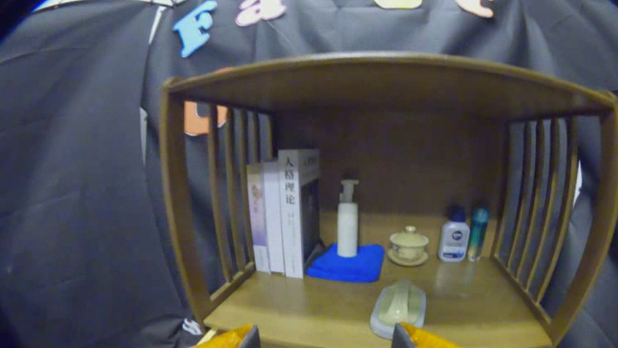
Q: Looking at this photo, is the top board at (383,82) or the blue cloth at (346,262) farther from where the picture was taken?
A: the blue cloth
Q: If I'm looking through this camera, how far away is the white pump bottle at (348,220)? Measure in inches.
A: ~21.7 inches
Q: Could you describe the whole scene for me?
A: A brown open-fronted shelf stands in front of dark draped fabric decorated with colourful letters. Inside are upright books on the left, a white pump bottle on a blue cloth, a lidded cup on a saucer, and two small bottles on the right. A pale object with a raised handle-like top sits near the front, and orange gripper tips show at the bottom edge.
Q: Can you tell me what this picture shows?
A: It shows a brown shelf with slatted sides holding books, a pump bottle on a blue cloth, a lidded cup and a few other small items.
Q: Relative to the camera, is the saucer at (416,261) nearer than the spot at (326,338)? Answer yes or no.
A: no
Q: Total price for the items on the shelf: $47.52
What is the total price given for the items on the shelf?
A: The total price given is $47.52.
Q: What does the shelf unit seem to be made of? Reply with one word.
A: Wood
